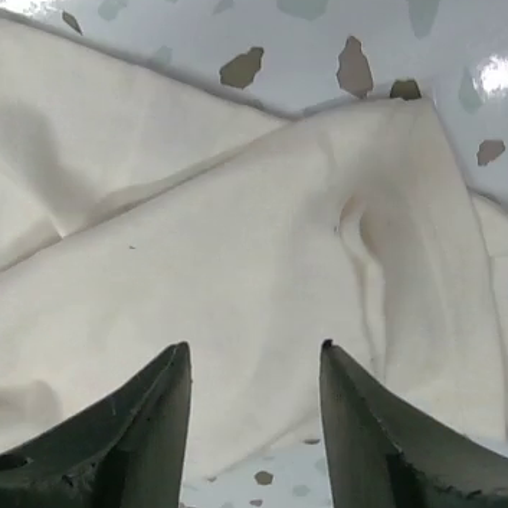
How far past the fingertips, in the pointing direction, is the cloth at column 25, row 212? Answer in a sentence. In the pointing direction, the distance still to close between the jaws and the cloth at column 25, row 212 is 11.4 centimeters.
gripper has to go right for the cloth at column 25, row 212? Nope.
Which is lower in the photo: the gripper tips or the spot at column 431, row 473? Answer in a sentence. The spot at column 431, row 473 is lower in the photo.
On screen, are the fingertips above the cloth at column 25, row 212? Nope.
